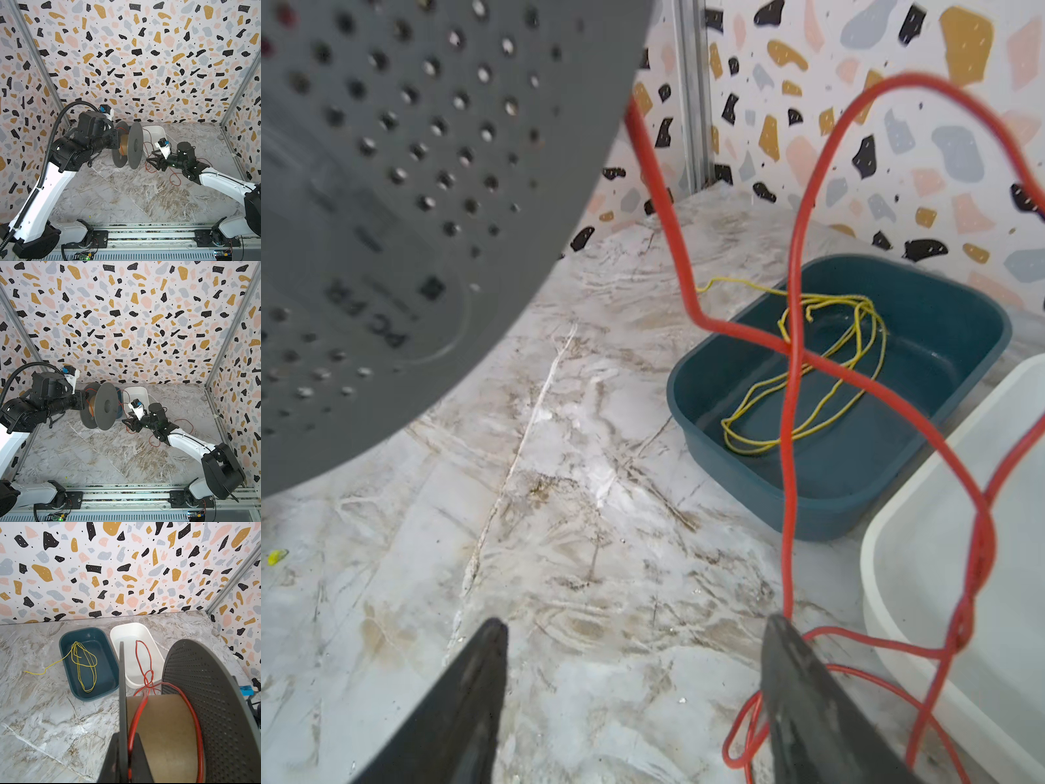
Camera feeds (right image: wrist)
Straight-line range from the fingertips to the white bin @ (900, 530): 23.1 cm.
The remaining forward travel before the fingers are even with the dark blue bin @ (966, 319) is 26.9 cm.
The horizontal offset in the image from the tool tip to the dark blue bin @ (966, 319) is 26.7 cm right.
